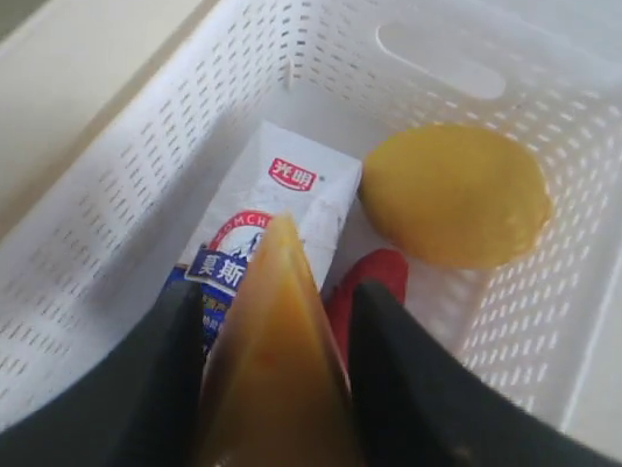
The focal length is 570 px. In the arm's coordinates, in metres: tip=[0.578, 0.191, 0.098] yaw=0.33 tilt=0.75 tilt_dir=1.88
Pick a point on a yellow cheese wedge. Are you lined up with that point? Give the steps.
Yellow cheese wedge: pixel (274, 410)
Where the gripper would land, going straight down: (280, 325)
Error right in the picture ≈ -0.002 m
Error up in the picture ≈ -0.016 m
Picture right, in the arm's axes = (cos(yaw), sin(yaw)) = (cos(0.33), sin(0.33)) = (0.946, 0.324)
Picture up, in the arm's axes = (-sin(yaw), cos(yaw)) = (-0.324, 0.946)
Move = error right × picture right + error up × picture up = -0.002 × (0.946, 0.324) + (-0.016) × (-0.324, 0.946) = (0.003, -0.016) m
Target = tip + move = (0.578, 0.191) + (0.003, -0.016) = (0.581, 0.175) m
Distance to move = √(0.003² + (-0.016)²) = 0.016 m
Lined up (within 0.02 m)? 0.016 < 0.02, so yes
